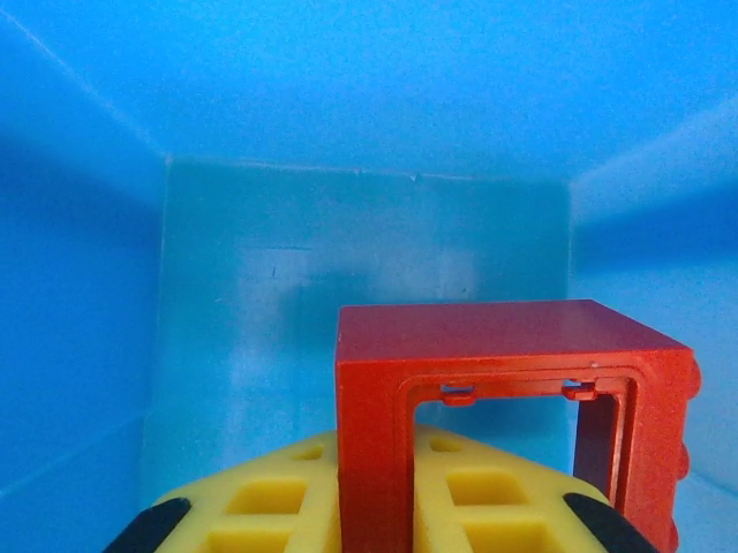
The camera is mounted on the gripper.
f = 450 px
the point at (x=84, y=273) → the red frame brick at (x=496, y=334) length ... 0.085 meters
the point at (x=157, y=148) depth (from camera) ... 0.121 meters
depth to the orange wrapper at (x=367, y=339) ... no orange wrapper visible
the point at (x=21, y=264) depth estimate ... 0.077 meters
